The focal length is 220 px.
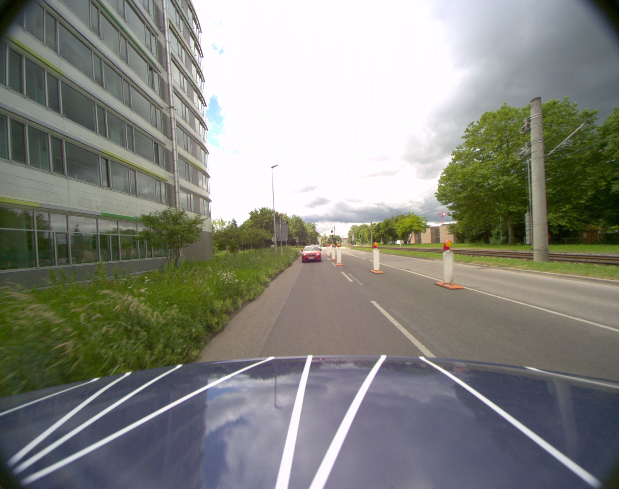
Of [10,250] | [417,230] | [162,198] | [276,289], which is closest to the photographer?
[276,289]

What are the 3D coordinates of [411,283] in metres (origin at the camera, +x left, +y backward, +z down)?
(-3.90, -8.40, 1.41)

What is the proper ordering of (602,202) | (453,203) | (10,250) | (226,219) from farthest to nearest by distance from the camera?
(226,219), (453,203), (602,202), (10,250)

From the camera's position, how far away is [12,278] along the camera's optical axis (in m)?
9.46

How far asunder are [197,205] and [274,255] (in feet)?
44.8

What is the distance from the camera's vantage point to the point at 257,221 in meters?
61.1

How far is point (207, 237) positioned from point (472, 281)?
88.6ft

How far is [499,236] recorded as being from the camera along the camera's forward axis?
37.1 metres

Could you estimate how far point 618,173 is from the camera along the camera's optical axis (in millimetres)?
18726

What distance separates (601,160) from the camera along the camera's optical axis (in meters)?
23.5

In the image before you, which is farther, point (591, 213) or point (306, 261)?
point (591, 213)

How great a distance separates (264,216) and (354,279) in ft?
195

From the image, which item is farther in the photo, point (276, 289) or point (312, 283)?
point (312, 283)

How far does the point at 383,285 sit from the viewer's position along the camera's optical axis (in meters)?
8.18

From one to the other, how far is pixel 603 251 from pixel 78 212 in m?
33.0

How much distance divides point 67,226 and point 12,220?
1.75 meters

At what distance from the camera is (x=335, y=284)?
8777mm

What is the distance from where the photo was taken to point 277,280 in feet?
33.8

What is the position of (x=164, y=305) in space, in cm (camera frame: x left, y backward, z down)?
(237, -352, 95)

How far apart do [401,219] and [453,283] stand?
158 feet

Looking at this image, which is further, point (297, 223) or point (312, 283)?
point (297, 223)

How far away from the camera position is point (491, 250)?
2352cm

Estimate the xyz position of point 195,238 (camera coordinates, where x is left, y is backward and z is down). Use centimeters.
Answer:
(570, -1079, -44)
